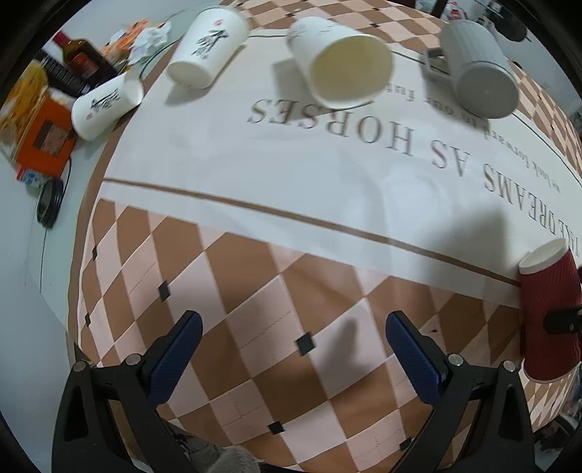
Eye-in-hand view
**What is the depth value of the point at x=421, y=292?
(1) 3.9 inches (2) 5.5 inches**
2

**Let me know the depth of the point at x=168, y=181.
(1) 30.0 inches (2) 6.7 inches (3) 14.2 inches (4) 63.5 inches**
2

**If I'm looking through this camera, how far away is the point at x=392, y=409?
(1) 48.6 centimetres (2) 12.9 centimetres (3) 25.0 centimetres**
2

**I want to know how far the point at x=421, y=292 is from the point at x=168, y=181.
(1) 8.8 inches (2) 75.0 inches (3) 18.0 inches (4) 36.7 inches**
1

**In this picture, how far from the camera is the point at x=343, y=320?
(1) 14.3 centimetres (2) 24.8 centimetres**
1

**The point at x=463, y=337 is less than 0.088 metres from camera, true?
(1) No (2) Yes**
1

